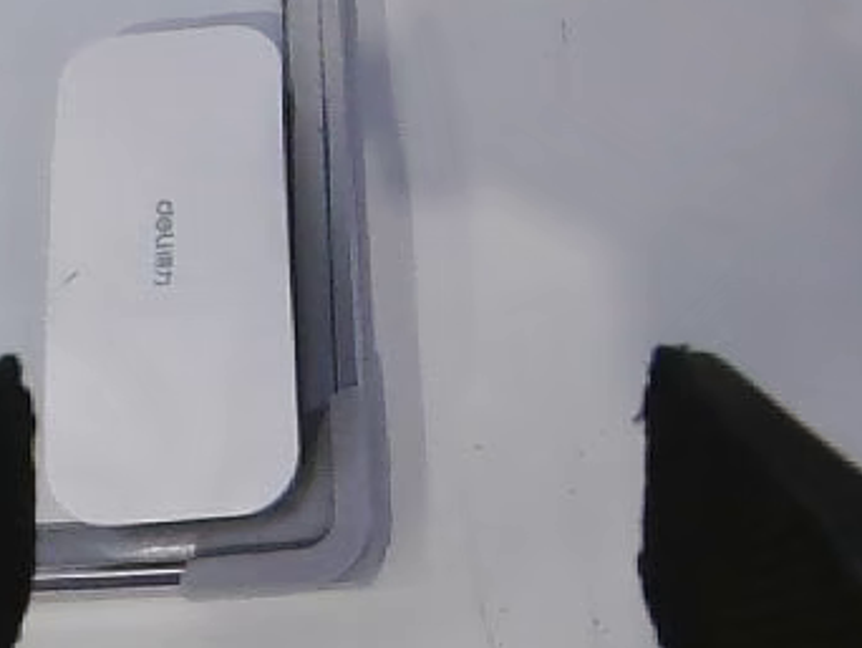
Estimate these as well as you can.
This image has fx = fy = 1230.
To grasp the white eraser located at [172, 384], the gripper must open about 0.058 m.
